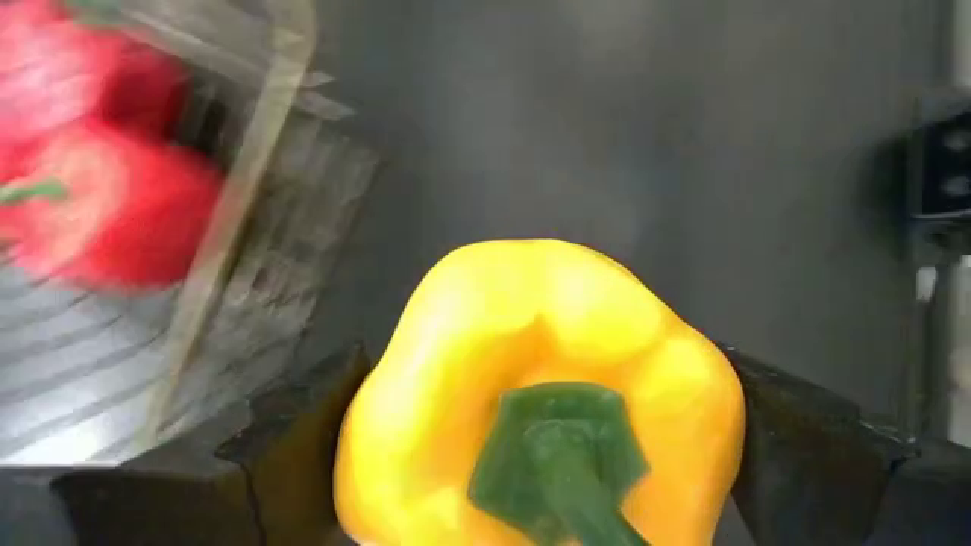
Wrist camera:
How much do the fingers need to go left or right to get in line with the red bell pepper at 106,214 in meters? Roughly is fine. Answer in JSON. Use signs: + is right.
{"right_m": -0.17}
Please report the up or down distance, in the wrist camera image, between the gripper's pointing line and the red bell pepper at 106,214. Report lengths in meters. Roughly is fine. Answer in JSON. Count down as positive.
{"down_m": -0.01}
Depth reading at the red bell pepper at 106,214 in meters? Roughly is fine. Answer in JSON.
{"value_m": 0.20}
